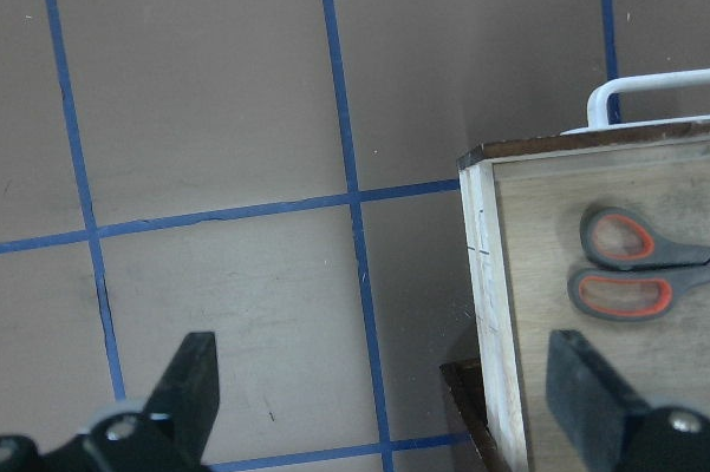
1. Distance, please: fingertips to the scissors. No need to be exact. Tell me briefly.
approx 31 centimetres
